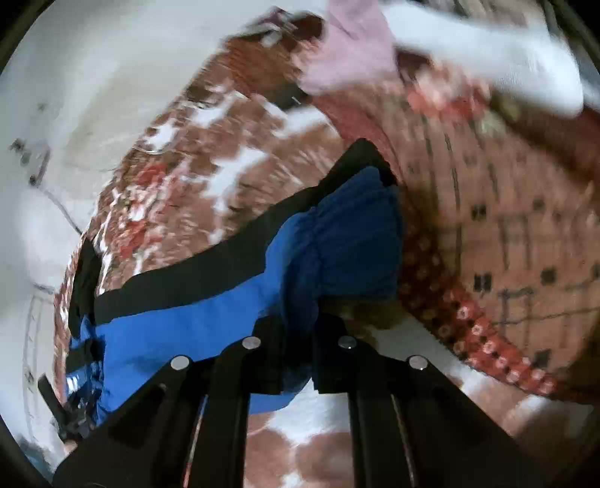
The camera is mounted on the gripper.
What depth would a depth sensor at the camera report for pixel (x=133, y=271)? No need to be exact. ~351 mm
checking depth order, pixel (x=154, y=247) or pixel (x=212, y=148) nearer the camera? Pixel (x=154, y=247)
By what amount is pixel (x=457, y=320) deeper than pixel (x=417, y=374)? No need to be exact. ~48 mm
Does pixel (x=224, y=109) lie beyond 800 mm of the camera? No
